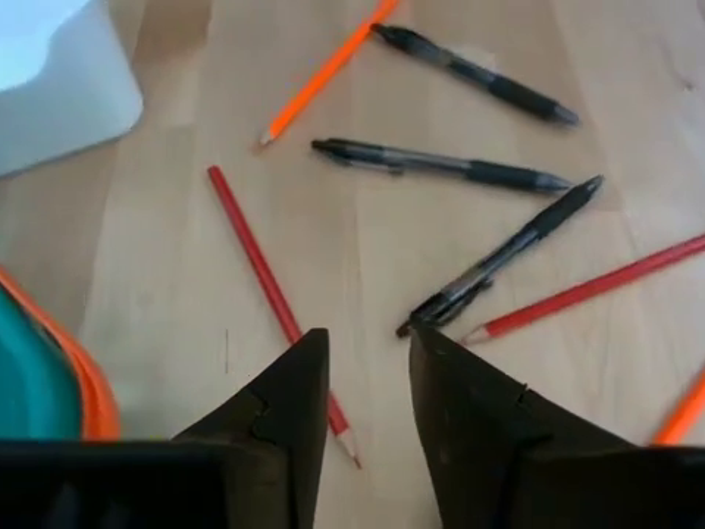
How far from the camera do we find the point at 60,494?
34mm

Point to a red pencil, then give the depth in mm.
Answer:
(276, 307), 230 mm

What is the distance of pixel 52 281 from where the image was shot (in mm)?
237

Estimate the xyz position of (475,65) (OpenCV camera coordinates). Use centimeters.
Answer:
(7.5, -12.2, 29.8)

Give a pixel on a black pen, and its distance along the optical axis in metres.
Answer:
(505, 257), 0.242 metres

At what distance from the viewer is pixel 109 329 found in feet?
0.741

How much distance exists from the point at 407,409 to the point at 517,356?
5.8cm

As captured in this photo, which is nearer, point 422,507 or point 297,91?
point 422,507

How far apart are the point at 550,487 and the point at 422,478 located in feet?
0.535

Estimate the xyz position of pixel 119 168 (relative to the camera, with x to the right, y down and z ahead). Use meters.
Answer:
(-0.135, -0.056, 0.268)

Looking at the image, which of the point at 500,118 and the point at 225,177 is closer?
the point at 225,177

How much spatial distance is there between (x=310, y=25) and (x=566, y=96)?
17.1 centimetres

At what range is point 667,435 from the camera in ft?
0.688

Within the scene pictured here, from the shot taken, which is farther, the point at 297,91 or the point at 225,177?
the point at 297,91

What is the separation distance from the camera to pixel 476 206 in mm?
261

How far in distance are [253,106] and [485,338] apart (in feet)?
0.627

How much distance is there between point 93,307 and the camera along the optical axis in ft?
0.757

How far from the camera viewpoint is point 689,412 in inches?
8.41

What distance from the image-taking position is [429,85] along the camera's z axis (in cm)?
29.9
